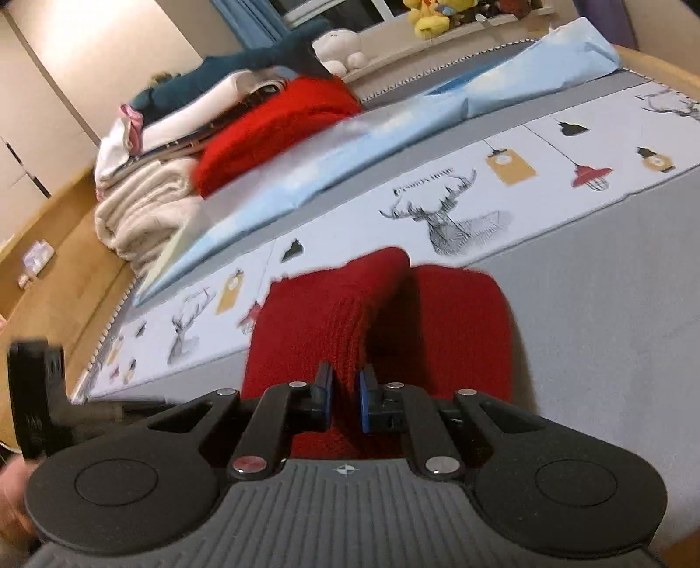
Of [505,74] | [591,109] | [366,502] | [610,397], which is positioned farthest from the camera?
[505,74]

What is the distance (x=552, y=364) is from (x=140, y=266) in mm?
1502

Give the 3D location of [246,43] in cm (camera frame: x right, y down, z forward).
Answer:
(-60.6, -149.2, 145.1)

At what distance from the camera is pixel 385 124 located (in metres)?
0.833

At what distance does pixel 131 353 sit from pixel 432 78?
140.3 centimetres

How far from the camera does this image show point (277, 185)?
36.95 inches

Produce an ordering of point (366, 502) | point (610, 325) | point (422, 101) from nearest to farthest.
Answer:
point (366, 502) < point (610, 325) < point (422, 101)

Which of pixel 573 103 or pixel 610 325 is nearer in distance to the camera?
pixel 610 325

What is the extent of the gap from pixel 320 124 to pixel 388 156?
25.4 centimetres

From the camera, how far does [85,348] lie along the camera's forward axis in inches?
39.75

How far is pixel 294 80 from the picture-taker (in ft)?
3.028

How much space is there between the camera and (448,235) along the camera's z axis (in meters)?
0.456

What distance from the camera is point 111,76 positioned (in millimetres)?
1050

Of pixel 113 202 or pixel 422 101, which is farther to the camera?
pixel 113 202

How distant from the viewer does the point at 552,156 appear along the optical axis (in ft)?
1.439

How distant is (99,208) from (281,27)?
1.464 meters

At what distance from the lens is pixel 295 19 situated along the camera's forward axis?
5.054ft

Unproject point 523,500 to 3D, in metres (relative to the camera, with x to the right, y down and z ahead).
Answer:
(0.031, 0.037, 0.044)

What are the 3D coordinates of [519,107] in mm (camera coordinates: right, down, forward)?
(395, -433, 591)

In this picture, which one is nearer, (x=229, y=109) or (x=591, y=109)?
(x=591, y=109)

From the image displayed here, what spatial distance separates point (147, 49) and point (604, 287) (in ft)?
6.007

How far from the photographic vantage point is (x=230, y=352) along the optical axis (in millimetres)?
559

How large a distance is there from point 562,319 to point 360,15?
7.259ft
